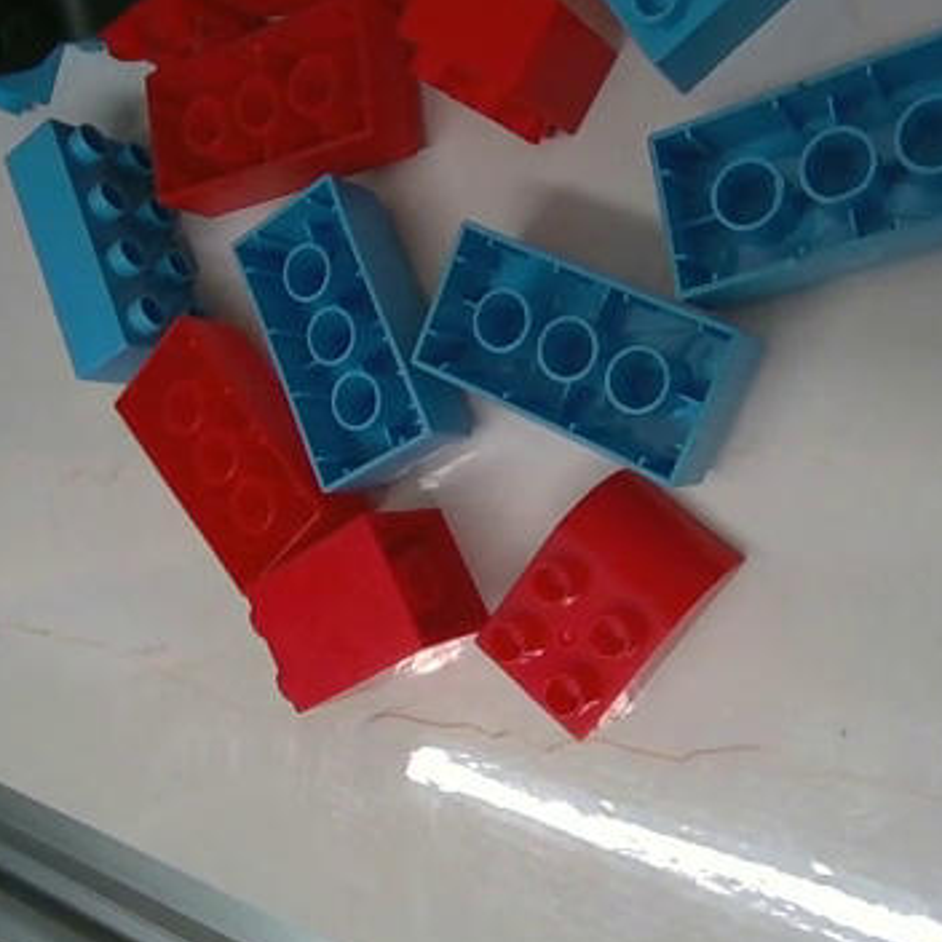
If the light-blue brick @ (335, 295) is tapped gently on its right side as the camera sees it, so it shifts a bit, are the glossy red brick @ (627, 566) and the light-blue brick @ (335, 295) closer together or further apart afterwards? further apart
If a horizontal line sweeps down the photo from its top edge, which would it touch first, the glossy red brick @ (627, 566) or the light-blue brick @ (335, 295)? the light-blue brick
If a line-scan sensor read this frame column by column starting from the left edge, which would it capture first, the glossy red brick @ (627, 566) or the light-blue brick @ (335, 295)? the light-blue brick
